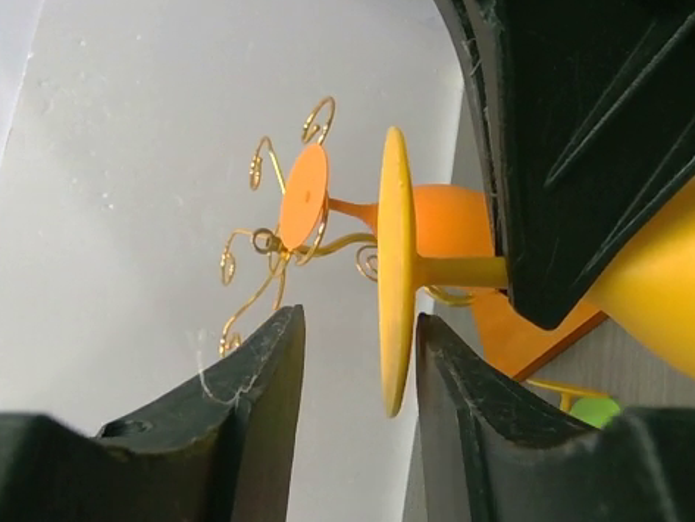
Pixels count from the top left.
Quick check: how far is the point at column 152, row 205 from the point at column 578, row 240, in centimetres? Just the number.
65.9
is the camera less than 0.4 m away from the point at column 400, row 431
no
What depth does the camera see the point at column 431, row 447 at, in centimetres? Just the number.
11.1
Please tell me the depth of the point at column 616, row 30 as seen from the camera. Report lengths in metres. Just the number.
0.122
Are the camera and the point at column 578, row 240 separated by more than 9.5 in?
no
